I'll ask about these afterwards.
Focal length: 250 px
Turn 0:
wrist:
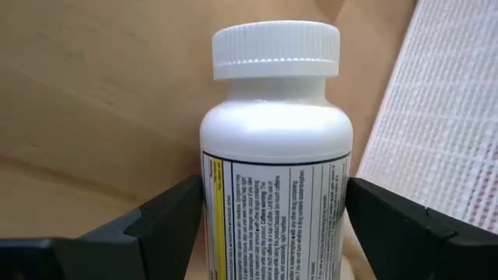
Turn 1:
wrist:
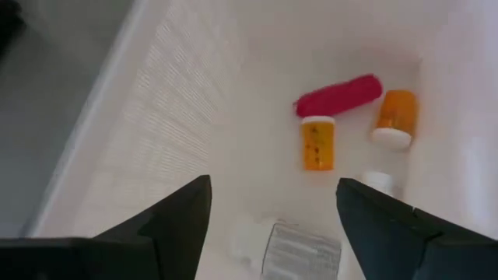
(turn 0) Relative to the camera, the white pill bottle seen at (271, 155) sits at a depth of 80mm.
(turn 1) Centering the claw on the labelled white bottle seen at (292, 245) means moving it 41mm to the right and 175mm down.
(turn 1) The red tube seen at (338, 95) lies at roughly 350mm from the camera.
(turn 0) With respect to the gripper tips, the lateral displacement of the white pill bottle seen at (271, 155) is 3mm to the left.
